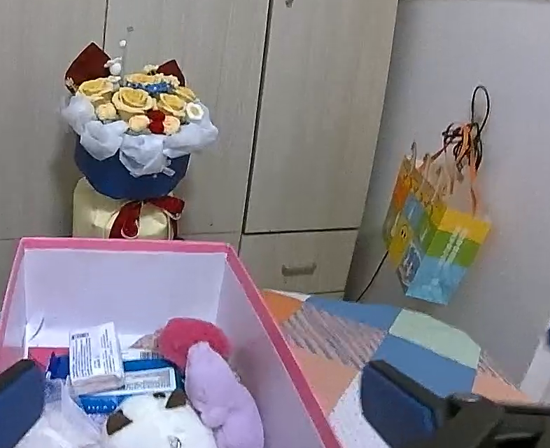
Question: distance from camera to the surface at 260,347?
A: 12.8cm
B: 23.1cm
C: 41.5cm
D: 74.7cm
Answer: C

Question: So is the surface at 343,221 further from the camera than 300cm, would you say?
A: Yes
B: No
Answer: B

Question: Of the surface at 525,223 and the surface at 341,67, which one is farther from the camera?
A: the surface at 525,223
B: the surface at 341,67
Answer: B

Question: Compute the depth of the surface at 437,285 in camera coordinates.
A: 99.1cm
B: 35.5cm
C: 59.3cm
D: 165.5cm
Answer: A

